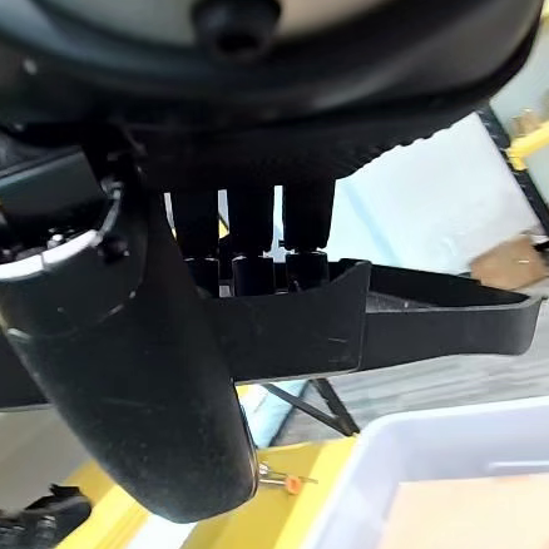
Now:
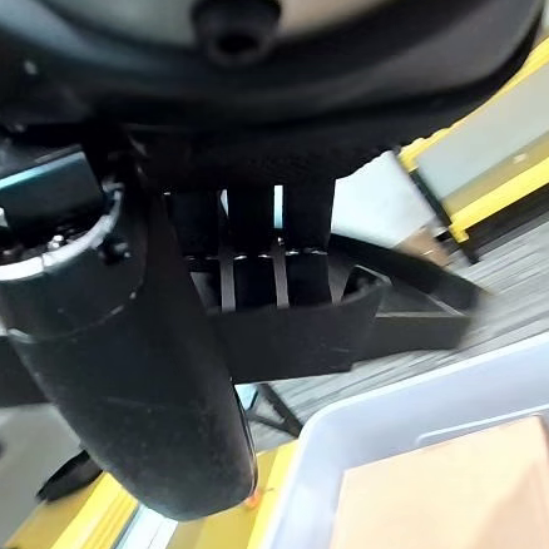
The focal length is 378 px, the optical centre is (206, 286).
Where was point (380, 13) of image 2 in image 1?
on the gripper
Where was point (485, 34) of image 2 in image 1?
on the gripper
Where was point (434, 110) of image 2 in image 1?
on the gripper
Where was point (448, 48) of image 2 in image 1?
on the gripper
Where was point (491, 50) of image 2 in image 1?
on the gripper
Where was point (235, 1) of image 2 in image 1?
on the gripper
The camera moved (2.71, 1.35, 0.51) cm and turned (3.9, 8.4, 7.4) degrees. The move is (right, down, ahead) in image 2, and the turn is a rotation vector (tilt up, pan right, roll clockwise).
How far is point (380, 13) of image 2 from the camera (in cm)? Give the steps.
Match in image 1: it moves with the camera, so can't triangulate
Estimated depth ≈ 4.3 cm
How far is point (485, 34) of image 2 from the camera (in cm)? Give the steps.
Match in image 1: it moves with the camera, so can't triangulate
Estimated depth ≈ 4.7 cm
